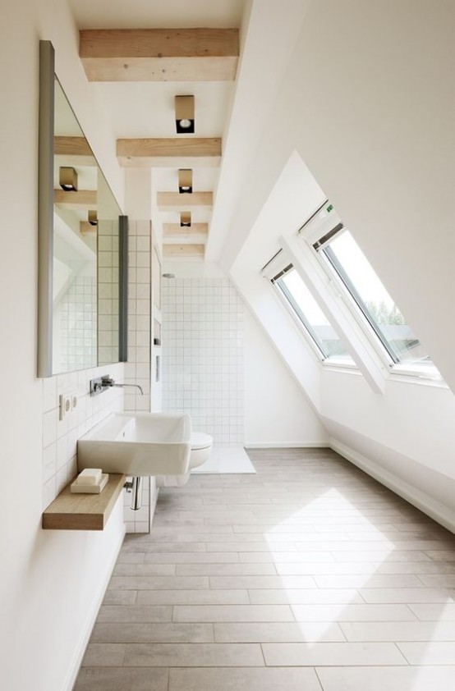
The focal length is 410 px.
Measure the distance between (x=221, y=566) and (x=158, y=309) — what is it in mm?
2263

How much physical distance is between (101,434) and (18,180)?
1248 millimetres

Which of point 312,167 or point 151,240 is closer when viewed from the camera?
point 312,167

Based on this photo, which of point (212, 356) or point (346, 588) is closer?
point (346, 588)

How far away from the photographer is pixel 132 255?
9.50 feet

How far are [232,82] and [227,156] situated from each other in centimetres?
45

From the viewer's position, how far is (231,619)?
6.34 feet

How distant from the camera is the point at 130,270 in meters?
2.88

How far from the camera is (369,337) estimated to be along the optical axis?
3.20 meters

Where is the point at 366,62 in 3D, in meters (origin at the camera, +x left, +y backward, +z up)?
(-0.41, -1.19, 0.82)

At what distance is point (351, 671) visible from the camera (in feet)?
5.32

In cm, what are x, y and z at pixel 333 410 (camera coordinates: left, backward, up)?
(-114, -441, -71)

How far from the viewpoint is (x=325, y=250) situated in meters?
3.19

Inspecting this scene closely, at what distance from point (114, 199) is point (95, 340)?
0.97m

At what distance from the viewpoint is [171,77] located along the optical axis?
1806 millimetres

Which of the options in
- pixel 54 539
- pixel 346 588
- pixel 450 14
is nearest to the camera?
pixel 450 14

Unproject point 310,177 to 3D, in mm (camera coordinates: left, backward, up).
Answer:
(-464, -2270, 936)

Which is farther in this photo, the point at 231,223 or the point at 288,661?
the point at 231,223

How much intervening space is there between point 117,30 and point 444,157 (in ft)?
4.90

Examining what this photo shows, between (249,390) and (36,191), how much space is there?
4.18 metres

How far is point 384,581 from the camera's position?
226cm

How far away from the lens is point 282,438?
17.2 feet

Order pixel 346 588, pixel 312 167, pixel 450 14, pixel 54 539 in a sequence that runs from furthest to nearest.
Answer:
pixel 346 588, pixel 312 167, pixel 54 539, pixel 450 14
